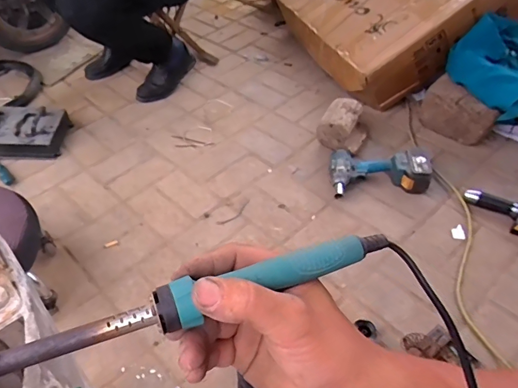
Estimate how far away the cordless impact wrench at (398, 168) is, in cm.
106.9
